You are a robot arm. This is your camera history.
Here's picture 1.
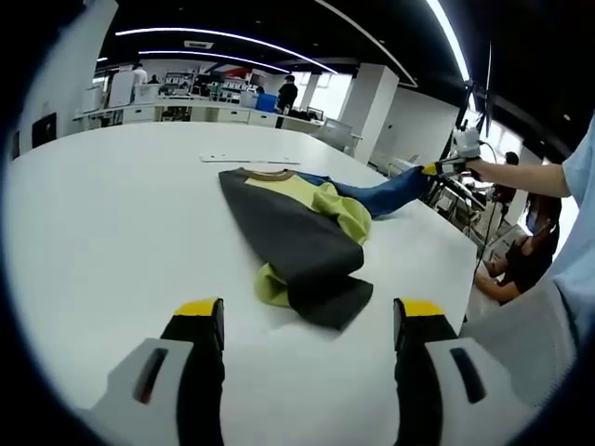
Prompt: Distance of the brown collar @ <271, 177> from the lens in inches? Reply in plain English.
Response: 16.1 inches, roughly.

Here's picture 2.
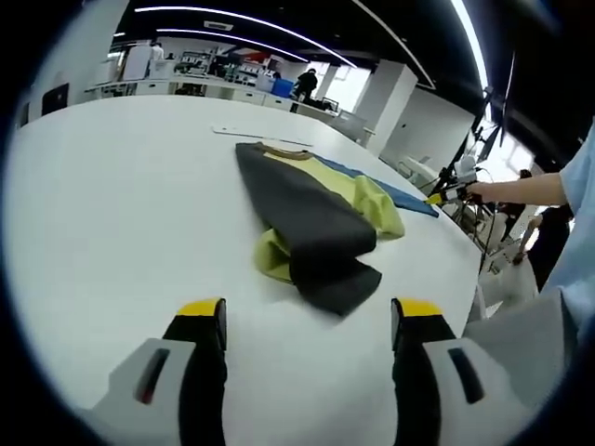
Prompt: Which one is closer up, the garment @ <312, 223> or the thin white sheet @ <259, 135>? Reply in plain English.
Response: The garment is closer.

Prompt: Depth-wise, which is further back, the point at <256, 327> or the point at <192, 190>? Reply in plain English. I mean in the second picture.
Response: The point at <192, 190> lies farther out.

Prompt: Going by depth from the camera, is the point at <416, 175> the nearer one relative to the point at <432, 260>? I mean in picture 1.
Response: nope

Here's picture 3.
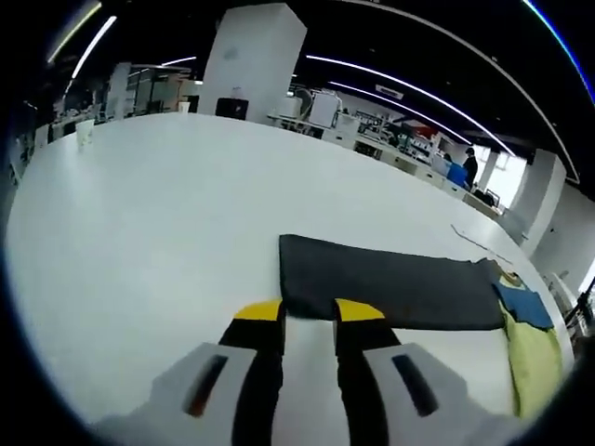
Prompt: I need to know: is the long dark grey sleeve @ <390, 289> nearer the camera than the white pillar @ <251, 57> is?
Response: yep

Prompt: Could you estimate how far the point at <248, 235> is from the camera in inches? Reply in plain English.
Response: It's about 7.5 inches away.

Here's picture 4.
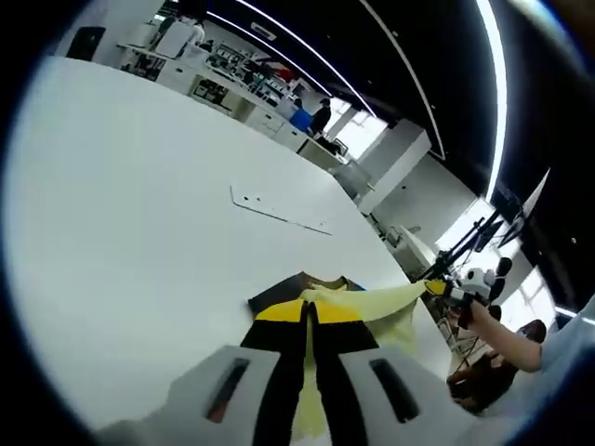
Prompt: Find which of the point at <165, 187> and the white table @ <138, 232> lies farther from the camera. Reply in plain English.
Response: The point at <165, 187>, I'd say.

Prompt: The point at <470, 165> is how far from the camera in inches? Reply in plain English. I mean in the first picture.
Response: 13.8 inches.

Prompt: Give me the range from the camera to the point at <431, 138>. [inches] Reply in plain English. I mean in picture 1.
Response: Close to 148.2 inches.

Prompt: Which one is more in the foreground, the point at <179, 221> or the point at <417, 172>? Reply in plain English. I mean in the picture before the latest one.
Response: The point at <179, 221> is the nearer one.

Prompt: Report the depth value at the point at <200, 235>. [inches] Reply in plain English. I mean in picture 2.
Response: Its depth is about 6.6 inches.

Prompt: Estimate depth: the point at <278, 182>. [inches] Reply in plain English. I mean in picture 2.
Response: About 9.6 inches from the camera.

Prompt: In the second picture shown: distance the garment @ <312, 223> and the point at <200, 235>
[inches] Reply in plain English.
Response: Estimated: 4.3 inches.

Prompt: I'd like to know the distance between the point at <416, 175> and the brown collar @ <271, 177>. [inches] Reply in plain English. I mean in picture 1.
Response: Around 14.6 inches.

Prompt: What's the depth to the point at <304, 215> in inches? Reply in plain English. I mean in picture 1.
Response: Estimated at 10.7 inches.

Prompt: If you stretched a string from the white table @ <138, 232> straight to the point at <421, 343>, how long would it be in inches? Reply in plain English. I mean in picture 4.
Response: They're about 26.2 inches apart.

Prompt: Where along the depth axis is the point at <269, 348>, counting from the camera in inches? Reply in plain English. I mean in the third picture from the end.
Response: The camera is 4.5 inches from the point at <269, 348>.

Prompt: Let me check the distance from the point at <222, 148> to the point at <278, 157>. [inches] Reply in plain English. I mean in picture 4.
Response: Looks like 11.7 inches.

